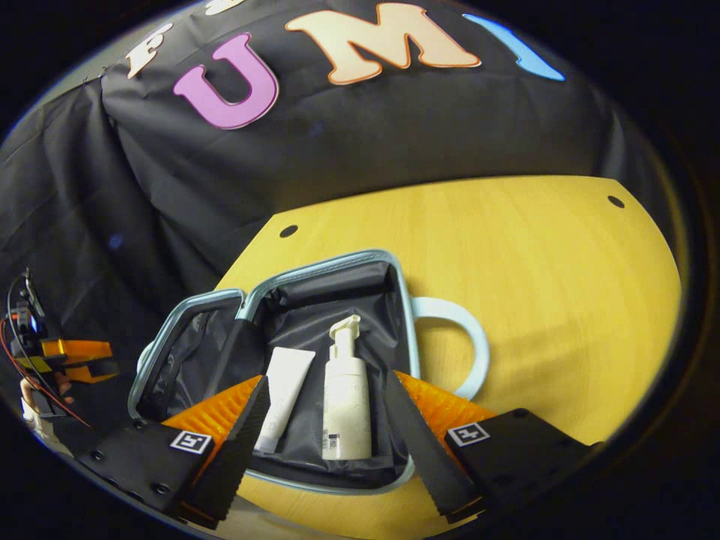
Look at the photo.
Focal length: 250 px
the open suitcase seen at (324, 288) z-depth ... 364mm
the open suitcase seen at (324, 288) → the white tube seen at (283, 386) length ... 175mm
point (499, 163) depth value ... 507mm
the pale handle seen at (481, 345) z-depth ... 203mm
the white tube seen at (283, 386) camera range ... 278mm
